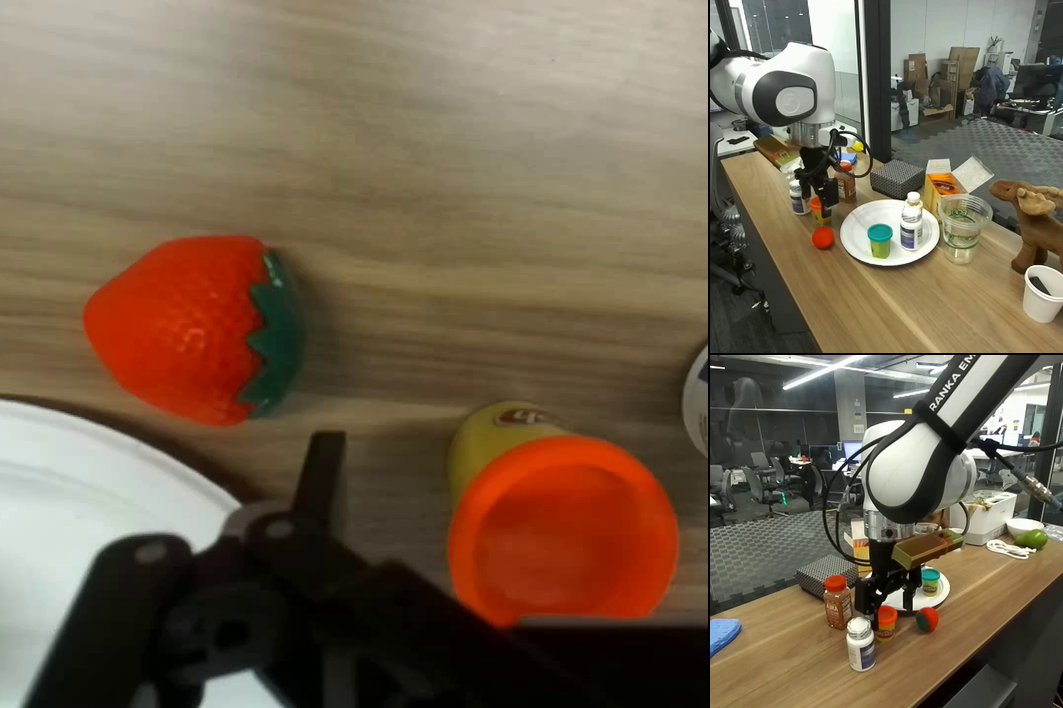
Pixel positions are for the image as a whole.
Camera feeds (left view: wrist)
Quick one: is the orange-red strawberry toy at <185, 330> under 0.03 m wide? Reply YES or NO.
NO
How far is the orange-red strawberry toy at <185, 330> from where the picture was taken?
It's roughly 0.153 m from the lens.
